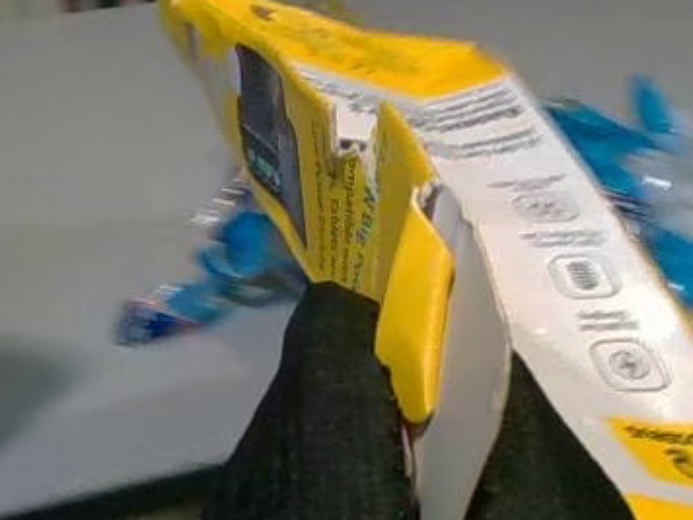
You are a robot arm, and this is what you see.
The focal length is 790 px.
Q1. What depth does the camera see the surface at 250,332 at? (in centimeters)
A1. 30.4cm

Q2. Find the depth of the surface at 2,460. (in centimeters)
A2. 25.2cm

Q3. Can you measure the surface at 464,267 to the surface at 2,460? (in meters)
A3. 0.228m

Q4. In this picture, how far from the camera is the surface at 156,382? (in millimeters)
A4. 282mm

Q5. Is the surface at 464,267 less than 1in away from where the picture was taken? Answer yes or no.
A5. no

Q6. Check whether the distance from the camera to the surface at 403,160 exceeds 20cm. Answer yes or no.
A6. no

